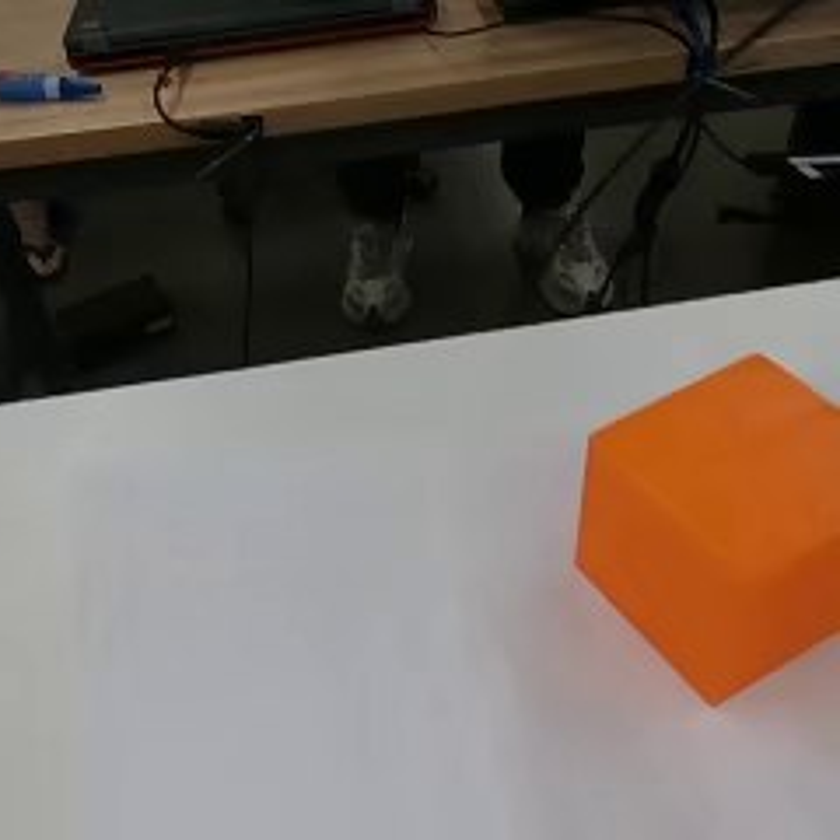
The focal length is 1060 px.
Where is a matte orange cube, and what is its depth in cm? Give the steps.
Pixel: (708, 533)
Edge pixels: (658, 404), (806, 650)
Apparent span = √((806 − 658)² + (650 − 404)²) = 287 px
True span ≈ 10.4 cm
Distance from the camera = focal length × true span ÷ apparent span = 1060 × 10.4 ÷ 287 = 38.4 cm
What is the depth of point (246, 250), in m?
2.132
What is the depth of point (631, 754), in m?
0.377
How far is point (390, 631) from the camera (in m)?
0.424
